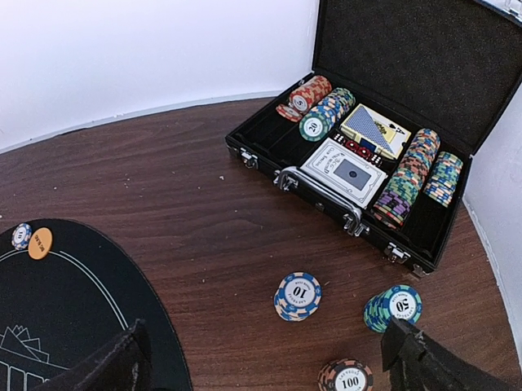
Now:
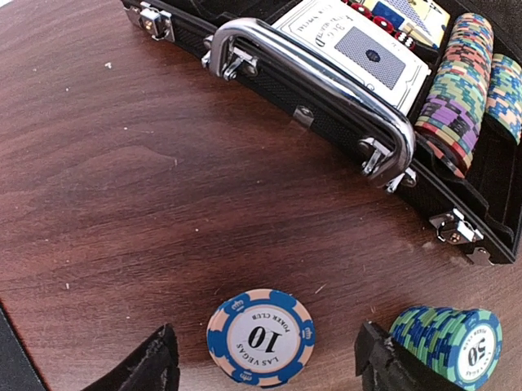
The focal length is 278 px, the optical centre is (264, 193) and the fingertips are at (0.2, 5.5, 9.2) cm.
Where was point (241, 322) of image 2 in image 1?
[291, 285]
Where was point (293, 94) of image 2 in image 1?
[314, 197]
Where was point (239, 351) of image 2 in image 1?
[289, 296]
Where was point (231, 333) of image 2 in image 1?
[286, 289]
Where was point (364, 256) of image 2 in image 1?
[349, 269]
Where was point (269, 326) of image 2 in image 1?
[302, 286]
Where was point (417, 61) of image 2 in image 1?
[378, 172]
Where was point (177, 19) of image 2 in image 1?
[260, 160]
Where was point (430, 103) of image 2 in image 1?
[382, 194]
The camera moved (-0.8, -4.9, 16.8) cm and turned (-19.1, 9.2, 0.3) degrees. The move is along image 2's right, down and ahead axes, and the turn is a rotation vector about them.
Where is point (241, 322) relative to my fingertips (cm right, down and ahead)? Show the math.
Match in image 1: (291, 285)
Lens distortion: noticeable, but triangulation still works here
With the camera's turn undone = (291, 285) rotated by (19.1, -9.2, -0.3) degrees = (246, 189)
Disparity in y = 189 - 322 = -133 px
Pixels from centre = 189 - 193 = -4 px
Depth = (focal length * move down - pixels from centre * move ahead) / disparity = (278 * (-4.9) - (-4) * 16.8) / (-133) = (-1362.2 - (-67.2)) / (-133) = -1295 / (-133) = 9.7 cm
Right of the camera ~ -0.9 cm
Down from the camera ~ 4.9 cm
Offset = (right, down, depth) - fingertips = (-0.9, 4.9, 9.7) - (0.2, 5.5, 9.2) = (-1.1, -0.6, 0.5) cm
Is that point where the fingertips would close? maybe
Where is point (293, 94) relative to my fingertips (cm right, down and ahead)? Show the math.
Match in image 1: (314, 197)
Lens distortion: small
With the camera's turn undone = (314, 197) rotated by (19.1, -9.2, -0.3) degrees = (270, 102)
Disparity in x = 270 - 293 = -23 px
Pixels from centre = 270 - 264 = 6 px
Depth = (focal length * move right - pixels from centre * move ahead) / disparity = (278 * (-0.8) - 6 * 16.8) / (-23) = (-222.4 - 100.8) / (-23) = -323.2 / (-23) = 14.1 cm
Right of the camera ~ 1.5 cm
Down from the camera ~ -5.2 cm
Offset = (right, down, depth) - fingertips = (1.5, -5.2, 14.1) - (0.2, 5.5, 9.2) = (1.3, -10.7, 4.9) cm
Is that point where the fingertips would close? no
